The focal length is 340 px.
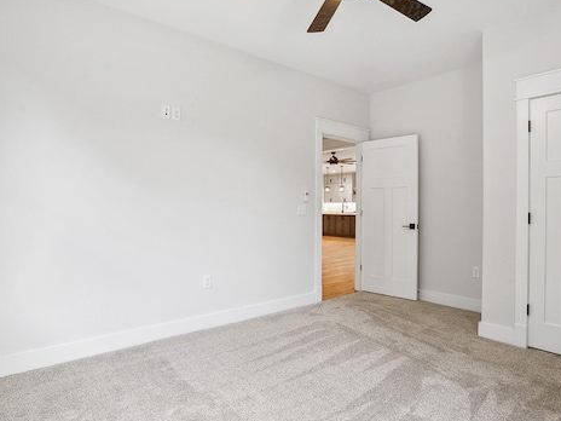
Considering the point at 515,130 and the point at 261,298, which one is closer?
the point at 515,130

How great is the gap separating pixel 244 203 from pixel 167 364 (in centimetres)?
169

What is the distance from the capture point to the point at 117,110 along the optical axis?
2950mm

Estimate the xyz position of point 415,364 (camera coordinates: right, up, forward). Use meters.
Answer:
(1.02, -1.16, 2.52)

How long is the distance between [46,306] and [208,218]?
143 centimetres

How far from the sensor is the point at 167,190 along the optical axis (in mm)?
3209

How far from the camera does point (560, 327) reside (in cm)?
265

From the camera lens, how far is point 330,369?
8.17ft

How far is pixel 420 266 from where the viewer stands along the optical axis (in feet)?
14.4

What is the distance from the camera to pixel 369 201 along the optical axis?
15.6ft

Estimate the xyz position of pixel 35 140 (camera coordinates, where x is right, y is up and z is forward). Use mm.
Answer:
(-1775, 512, 2634)

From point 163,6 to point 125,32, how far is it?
41 centimetres

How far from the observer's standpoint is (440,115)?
4.15m

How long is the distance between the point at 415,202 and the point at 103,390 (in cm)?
368

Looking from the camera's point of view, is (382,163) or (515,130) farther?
(382,163)

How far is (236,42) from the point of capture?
3458 mm

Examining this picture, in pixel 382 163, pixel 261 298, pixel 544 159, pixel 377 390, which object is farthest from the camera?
pixel 382 163

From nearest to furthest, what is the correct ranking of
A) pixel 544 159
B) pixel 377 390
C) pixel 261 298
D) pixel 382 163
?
pixel 377 390, pixel 544 159, pixel 261 298, pixel 382 163

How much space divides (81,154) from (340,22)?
96.1 inches

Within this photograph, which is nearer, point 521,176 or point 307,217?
point 521,176

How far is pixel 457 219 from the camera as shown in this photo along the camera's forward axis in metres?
4.02

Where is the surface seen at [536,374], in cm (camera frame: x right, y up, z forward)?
(183, -117, 233)

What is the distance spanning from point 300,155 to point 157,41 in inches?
74.7
